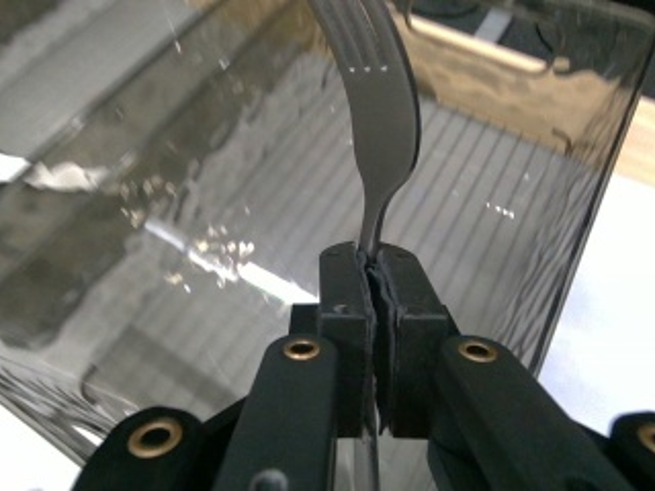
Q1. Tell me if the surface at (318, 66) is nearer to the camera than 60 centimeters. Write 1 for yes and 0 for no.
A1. 1

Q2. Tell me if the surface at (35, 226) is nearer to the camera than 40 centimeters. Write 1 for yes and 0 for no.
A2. 1

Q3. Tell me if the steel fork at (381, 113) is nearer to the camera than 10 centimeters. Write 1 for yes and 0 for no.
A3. 1

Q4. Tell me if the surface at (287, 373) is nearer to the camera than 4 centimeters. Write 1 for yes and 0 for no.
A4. 0

